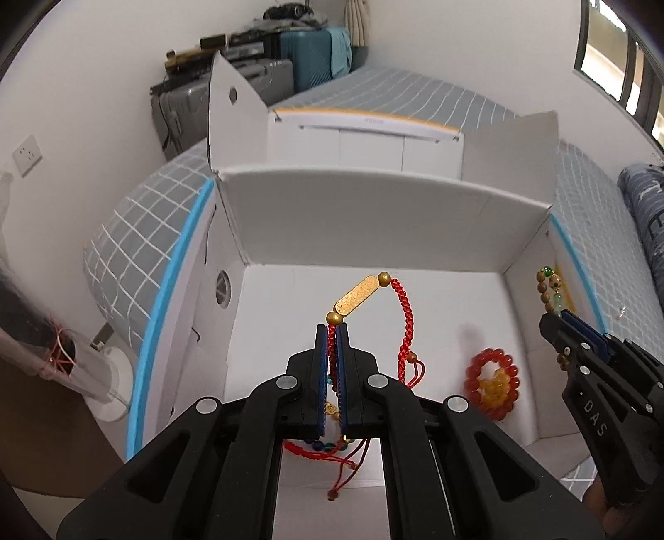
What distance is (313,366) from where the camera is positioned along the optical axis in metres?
0.085

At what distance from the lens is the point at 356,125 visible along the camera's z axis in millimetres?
365

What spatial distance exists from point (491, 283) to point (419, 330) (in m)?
0.127

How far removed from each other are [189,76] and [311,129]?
20.20 inches

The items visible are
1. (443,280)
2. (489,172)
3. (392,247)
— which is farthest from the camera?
(489,172)

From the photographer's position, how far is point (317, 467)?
16.3cm

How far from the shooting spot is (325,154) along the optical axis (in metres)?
0.379

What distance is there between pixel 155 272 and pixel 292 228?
18.9cm

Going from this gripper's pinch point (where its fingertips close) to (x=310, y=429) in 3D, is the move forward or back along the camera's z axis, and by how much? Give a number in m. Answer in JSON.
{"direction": "back", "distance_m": 0.070}

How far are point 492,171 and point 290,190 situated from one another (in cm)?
30.4

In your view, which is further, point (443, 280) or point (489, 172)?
point (489, 172)

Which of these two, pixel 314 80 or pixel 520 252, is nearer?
pixel 520 252

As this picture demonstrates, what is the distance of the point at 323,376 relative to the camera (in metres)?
0.082

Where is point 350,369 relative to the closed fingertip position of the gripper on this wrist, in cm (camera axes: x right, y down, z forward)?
(0.7, -0.2, -4.8)

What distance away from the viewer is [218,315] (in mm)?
199

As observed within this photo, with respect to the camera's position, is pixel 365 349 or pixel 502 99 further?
pixel 502 99

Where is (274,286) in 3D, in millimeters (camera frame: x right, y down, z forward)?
(-58, 14, 261)

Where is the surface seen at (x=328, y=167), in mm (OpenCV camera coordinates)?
(-1, -80, 183)

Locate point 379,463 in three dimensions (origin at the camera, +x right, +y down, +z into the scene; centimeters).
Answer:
(4.1, 15.9, 16.6)

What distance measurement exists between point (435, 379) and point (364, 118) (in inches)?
15.14

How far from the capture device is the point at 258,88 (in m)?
0.609

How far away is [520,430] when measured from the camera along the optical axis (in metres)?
0.169

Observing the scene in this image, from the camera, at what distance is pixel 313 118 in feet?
1.178

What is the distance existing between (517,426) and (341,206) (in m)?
0.285

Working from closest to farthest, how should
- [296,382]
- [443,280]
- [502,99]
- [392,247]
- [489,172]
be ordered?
[296,382] < [392,247] < [443,280] < [489,172] < [502,99]

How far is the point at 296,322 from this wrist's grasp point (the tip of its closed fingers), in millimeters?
114

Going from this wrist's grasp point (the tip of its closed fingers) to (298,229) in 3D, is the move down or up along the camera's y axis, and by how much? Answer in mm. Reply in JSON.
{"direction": "up", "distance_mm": 75}
